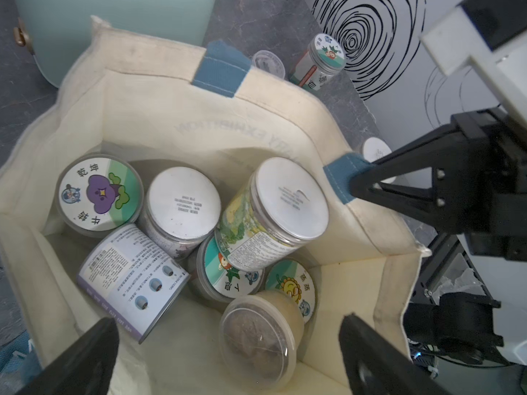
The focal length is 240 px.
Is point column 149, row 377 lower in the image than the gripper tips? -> Yes.
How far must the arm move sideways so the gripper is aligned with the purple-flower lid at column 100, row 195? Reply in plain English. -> Measured left/right from the fingertips, the purple-flower lid at column 100, row 195 sits 12 cm to the left.
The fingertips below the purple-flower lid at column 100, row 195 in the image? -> Yes.
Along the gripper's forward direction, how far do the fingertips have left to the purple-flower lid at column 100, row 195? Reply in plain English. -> In the gripper's forward direction, the gap from the tips to the purple-flower lid at column 100, row 195 measures 13 cm.
